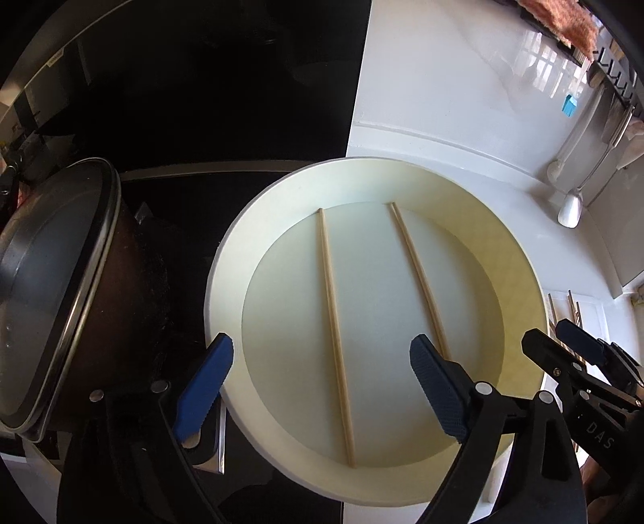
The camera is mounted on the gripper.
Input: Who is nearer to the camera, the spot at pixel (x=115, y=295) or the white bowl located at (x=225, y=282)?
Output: spot at pixel (x=115, y=295)
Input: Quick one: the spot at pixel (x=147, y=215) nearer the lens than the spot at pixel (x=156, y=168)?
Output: yep
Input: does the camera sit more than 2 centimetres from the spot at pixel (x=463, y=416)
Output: yep
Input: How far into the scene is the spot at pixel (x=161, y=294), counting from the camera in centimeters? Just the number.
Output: 13.6
